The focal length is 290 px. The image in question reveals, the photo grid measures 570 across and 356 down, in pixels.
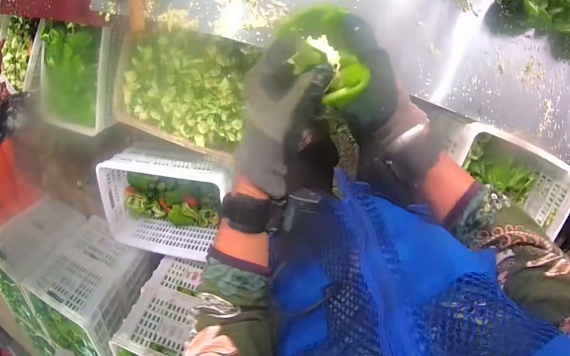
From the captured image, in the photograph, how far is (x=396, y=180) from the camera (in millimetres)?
316

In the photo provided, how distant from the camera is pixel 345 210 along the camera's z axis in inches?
12.35

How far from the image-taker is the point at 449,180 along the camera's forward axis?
263 millimetres

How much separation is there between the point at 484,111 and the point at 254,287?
1.863 ft

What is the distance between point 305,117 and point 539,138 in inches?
26.03

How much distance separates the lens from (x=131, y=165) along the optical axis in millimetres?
946

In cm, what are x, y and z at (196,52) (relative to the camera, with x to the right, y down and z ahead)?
(-25.3, -33.9, 73.1)

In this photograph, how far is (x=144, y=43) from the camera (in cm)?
76.2

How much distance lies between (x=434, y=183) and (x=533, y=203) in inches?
31.80

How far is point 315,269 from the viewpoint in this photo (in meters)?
0.33

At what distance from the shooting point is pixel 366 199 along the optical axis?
28.9cm

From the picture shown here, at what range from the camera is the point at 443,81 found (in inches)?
19.42

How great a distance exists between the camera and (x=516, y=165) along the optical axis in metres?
0.68

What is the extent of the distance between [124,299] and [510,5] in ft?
5.17

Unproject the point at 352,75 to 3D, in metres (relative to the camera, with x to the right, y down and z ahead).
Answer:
(0.063, -0.095, 0.257)

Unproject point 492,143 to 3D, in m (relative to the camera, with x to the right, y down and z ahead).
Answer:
(0.590, -0.079, 0.679)
